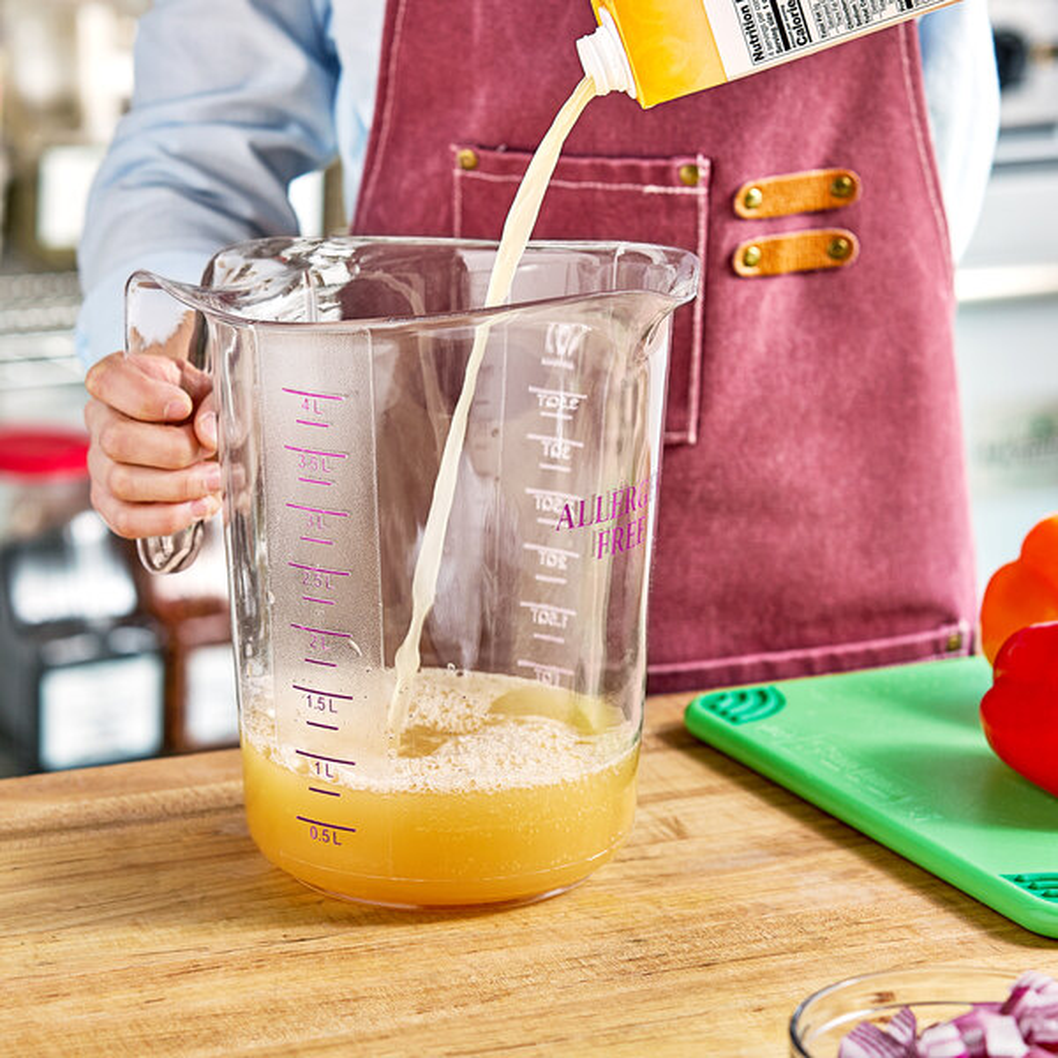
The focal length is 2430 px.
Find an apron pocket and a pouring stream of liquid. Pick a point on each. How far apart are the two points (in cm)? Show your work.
Apron pocket: pixel (603, 217), depth ≈ 121.0 cm
Pouring stream of liquid: pixel (462, 406), depth ≈ 91.2 cm
Difference across the image ≈ 12.5 cm
Depth difference = 121.0 - 91.2 = 29.8 cm
Straight-line distance = √(difference across the image² + depth difference²) = √(12.5² + 29.8²) = 32.3 cm
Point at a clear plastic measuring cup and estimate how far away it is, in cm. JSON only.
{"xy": [503, 577], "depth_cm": 93.5}
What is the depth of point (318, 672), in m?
0.92
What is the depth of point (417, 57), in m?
1.21
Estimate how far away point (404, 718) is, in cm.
92.5
